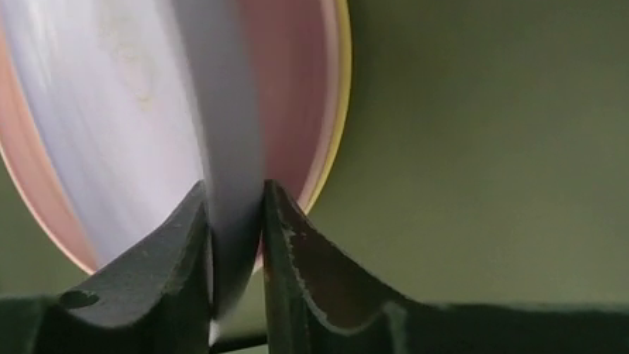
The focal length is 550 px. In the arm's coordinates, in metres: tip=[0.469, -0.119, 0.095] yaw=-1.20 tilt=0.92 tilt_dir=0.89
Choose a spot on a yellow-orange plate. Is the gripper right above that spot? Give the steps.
Yellow-orange plate: at (343, 55)
Going straight down, the gripper lands at: (297, 170)
Offset right in the image ~ 0.013 m
Offset up in the image ~ 0.037 m
Image right, in the arm's axes = (cos(yaw), sin(yaw)) = (cos(-1.20), sin(-1.20)) = (0.362, -0.932)
Image up, in the arm's axes = (-sin(yaw), cos(yaw)) = (0.932, 0.362)
Move = offset right * image right + offset up * image up = 0.013 * (0.362, -0.932) + 0.037 * (0.932, 0.362) = (0.039, 0.001) m
Target = tip + move = (0.469, -0.119) + (0.039, 0.001) = (0.508, -0.118) m
Length of the move = sqrt(0.039**2 + 0.001**2) = 0.039 m
Lined up (within 0.02 m)? 0.039 >= 0.02, so no
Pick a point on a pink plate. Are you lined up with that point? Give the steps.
Pink plate: at (282, 27)
Going straight down, the gripper lands at: (297, 170)
Offset right in the image ~ -0.011 m
Offset up in the image ~ 0.046 m
Image right, in the arm's axes = (cos(yaw), sin(yaw)) = (cos(-1.20), sin(-1.20)) = (0.362, -0.932)
Image up, in the arm's axes = (-sin(yaw), cos(yaw)) = (0.932, 0.362)
Move = offset right * image right + offset up * image up = -0.011 * (0.362, -0.932) + 0.046 * (0.932, 0.362) = (0.039, 0.027) m
Target = tip + move = (0.469, -0.119) + (0.039, 0.027) = (0.508, -0.092) m
Length of the move = sqrt(0.039**2 + 0.027**2) = 0.047 m
Lined up (within 0.02 m)? 0.047 >= 0.02, so no
